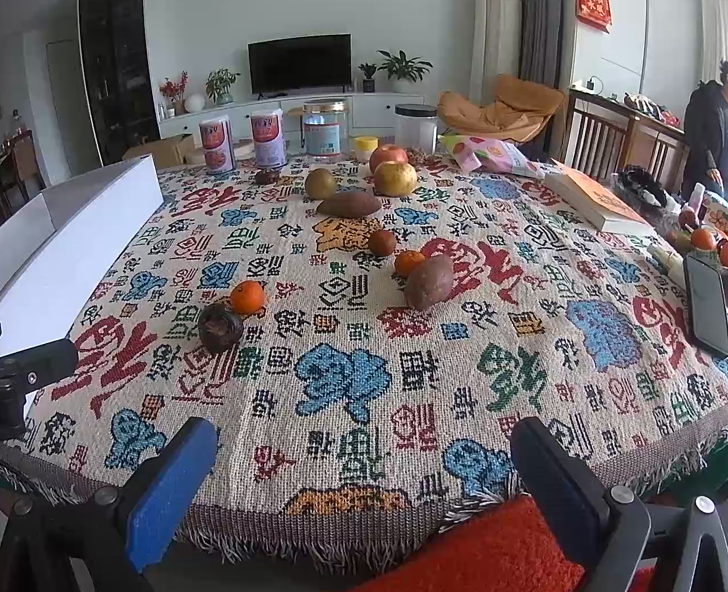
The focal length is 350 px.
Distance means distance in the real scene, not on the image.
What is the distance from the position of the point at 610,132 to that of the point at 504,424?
7.216 feet

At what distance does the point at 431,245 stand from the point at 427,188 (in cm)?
18.9

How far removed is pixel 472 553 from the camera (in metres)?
0.13

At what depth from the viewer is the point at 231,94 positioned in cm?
254.0

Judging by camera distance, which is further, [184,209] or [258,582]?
[184,209]

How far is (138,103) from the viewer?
2.36 meters

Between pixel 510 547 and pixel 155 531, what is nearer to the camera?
pixel 155 531

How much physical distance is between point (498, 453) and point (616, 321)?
0.22 meters

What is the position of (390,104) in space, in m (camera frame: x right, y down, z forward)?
(0.216, -1.587, 2.580)

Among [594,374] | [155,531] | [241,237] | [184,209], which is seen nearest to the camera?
[155,531]

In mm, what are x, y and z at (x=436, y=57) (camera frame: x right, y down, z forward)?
(616, -2034, 2410)

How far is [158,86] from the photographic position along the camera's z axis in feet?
7.57

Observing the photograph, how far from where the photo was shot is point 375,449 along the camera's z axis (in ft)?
0.70

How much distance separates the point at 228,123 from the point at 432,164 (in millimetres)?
419

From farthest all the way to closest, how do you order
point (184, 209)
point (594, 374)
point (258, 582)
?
point (184, 209), point (594, 374), point (258, 582)

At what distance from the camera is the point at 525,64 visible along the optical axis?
2.08 metres

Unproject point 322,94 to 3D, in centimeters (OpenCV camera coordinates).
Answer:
(-34.3, -169.3, 255.6)

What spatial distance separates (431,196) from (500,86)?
7.512ft

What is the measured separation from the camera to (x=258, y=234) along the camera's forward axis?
0.44 meters

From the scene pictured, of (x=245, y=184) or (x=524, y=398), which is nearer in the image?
(x=524, y=398)

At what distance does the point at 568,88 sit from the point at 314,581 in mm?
2768

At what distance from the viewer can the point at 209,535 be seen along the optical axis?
0.570 feet

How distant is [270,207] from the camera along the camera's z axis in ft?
1.63
